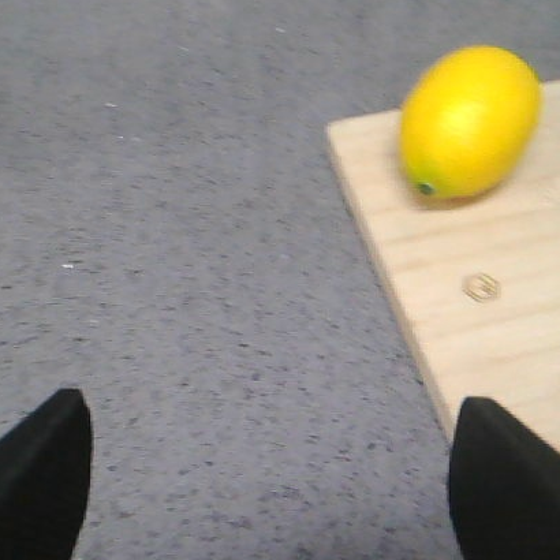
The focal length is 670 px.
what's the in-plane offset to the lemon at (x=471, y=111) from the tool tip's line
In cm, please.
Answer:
right 9.6 and up 2.1
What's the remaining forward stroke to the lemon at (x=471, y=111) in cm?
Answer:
22.4
